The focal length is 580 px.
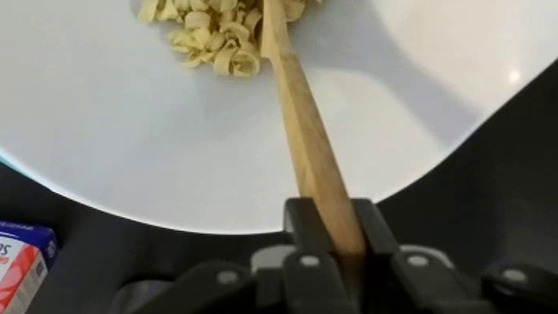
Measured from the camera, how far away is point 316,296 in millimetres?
111

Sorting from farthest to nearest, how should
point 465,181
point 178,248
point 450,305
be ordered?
point 178,248, point 465,181, point 450,305

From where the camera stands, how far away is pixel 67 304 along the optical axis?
68.7 centimetres

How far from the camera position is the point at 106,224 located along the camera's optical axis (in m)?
0.585

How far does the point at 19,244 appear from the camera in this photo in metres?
0.568

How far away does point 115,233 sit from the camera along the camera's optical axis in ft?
1.942

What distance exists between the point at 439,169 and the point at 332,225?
0.351 m

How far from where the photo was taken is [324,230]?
0.485ft

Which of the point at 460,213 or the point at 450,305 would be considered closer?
the point at 450,305

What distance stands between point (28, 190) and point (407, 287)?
526 mm

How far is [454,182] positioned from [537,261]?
0.386 ft

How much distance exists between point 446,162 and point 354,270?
0.354 m

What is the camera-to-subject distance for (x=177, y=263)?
1.991 feet

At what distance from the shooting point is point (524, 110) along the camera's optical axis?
44.2 cm

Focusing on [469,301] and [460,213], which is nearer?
[469,301]

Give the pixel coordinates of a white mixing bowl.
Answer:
(75, 81)

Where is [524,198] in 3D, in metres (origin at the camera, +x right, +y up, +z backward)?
(0.197, -0.035, -0.491)

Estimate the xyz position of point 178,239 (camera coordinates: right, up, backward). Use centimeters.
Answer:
(-10.2, -8.4, -58.3)
